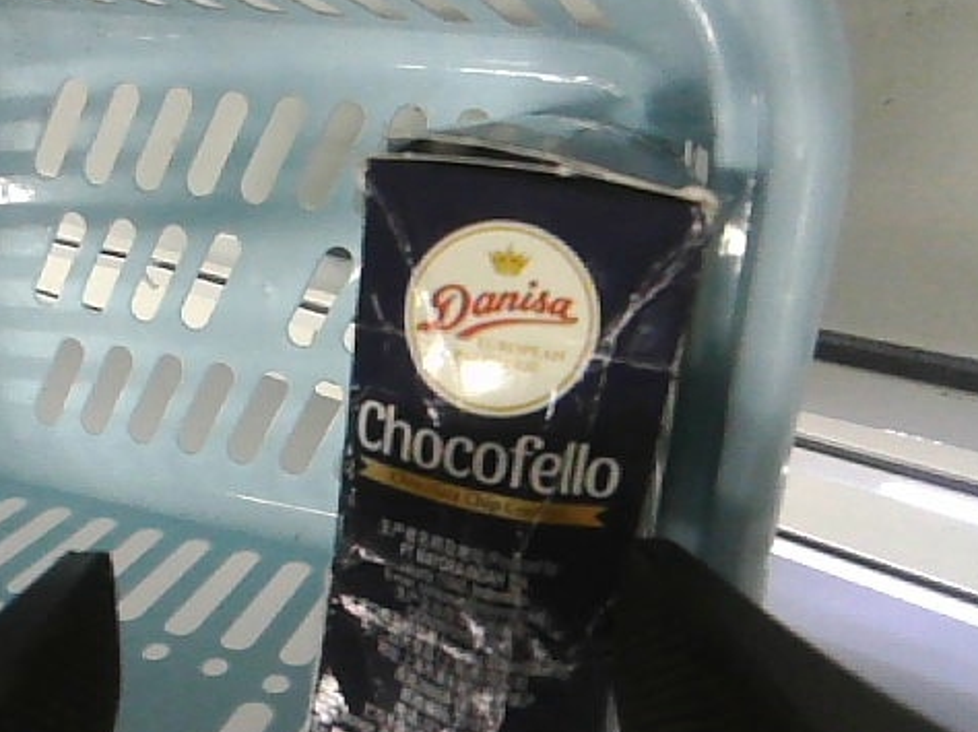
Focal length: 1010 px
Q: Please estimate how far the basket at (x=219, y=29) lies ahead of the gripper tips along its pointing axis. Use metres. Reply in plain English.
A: The basket at (x=219, y=29) lies ahead of the gripper tips, along the gripper axis, by 0.197 m.
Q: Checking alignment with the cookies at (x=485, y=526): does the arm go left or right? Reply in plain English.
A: To reach the cookies at (x=485, y=526), the hand has to go right.
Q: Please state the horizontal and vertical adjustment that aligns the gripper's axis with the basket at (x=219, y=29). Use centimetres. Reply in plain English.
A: Aligning the claw with the basket at (x=219, y=29) in the gripper frame takes 3.9 cm to the left and 5.8 cm up.
